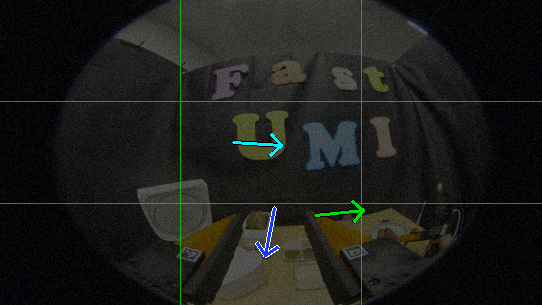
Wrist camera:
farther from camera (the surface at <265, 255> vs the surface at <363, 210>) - The surface at <363, 210>
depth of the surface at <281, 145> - 88.2 cm
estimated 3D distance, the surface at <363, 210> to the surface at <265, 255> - 74.0 cm
